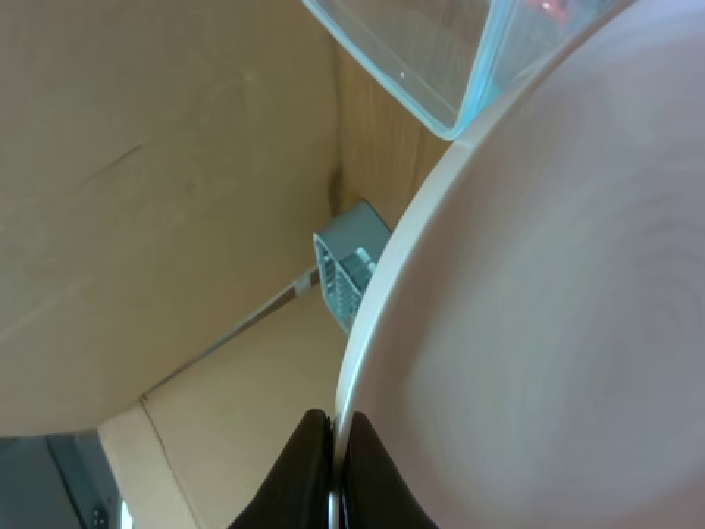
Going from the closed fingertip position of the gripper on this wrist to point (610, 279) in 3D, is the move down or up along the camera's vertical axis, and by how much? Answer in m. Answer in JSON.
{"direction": "up", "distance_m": 0.031}

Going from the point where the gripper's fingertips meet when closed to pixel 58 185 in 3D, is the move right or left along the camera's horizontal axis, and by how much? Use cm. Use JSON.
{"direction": "left", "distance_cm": 29.6}

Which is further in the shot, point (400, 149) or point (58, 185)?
point (400, 149)

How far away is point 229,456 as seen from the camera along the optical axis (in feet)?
3.82

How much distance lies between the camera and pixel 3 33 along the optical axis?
0.33 m

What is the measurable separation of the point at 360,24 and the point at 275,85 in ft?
0.97

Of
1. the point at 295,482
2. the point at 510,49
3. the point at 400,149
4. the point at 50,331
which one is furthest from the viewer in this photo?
the point at 50,331

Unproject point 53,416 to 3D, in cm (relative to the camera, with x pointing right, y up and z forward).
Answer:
(-58.8, -29.9, 90.7)

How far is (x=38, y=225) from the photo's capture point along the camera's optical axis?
494mm

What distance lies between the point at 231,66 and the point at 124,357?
64.2 centimetres

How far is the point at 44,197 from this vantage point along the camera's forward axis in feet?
1.54

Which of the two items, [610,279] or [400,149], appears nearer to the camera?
[610,279]

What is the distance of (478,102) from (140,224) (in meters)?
0.51

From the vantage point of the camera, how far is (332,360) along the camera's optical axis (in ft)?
4.10

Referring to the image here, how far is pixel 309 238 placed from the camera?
1.01 meters

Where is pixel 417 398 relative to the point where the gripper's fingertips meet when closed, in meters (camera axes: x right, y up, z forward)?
(0.019, 0.005, 0.012)

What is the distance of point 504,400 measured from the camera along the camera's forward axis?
119 millimetres

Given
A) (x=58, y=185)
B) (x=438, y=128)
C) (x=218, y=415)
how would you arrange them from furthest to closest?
(x=218, y=415) > (x=58, y=185) > (x=438, y=128)

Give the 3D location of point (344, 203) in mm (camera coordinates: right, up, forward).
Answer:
(-17, 119, 932)

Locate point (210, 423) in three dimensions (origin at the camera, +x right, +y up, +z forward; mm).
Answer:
(-358, -401, 1184)

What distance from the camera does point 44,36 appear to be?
351mm

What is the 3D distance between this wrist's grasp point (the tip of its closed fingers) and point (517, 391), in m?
0.05

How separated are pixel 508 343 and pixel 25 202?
1.664ft

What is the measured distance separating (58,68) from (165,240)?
0.32 meters

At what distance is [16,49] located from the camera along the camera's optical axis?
1.135 feet

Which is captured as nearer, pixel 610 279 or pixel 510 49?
pixel 610 279

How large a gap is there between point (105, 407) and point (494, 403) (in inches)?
44.82
